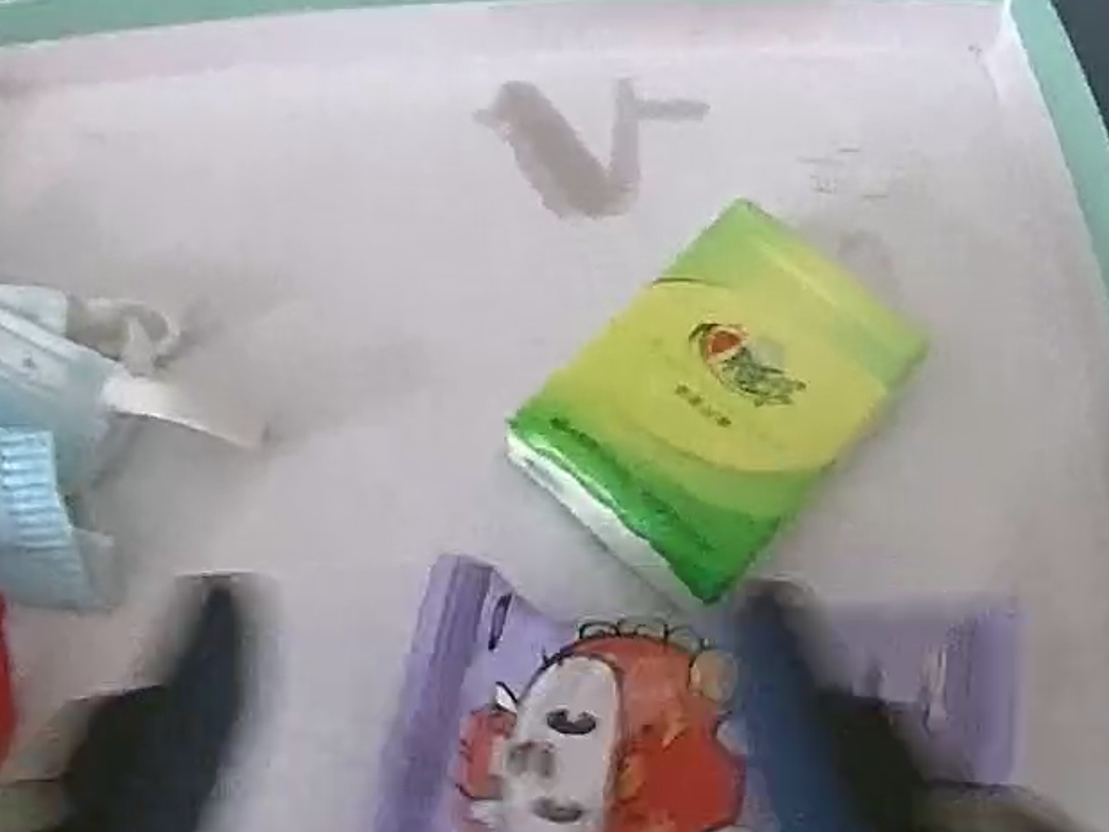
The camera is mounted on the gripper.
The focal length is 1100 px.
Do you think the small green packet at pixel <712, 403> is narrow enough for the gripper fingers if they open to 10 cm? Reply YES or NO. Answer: YES.
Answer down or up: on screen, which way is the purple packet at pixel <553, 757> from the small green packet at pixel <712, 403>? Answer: down
